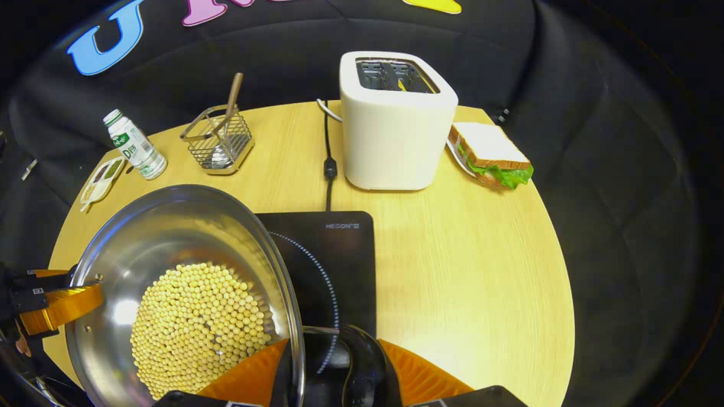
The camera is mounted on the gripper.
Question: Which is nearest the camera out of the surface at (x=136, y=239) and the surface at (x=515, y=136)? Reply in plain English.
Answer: The nearer one is the surface at (x=136, y=239).

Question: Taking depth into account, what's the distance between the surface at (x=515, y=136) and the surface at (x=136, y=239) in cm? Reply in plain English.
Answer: They're about 96.8cm apart.

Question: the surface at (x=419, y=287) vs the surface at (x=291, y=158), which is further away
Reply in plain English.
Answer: The surface at (x=291, y=158) is the more distant one.

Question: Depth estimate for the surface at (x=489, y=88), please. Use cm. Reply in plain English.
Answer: It's roughly 62.5cm from the lens.

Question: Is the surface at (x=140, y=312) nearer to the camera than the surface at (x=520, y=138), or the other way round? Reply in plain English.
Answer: That's the surface at (x=140, y=312).

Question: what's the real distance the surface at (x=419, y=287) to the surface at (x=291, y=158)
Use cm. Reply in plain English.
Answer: The distance is about 30.2cm.

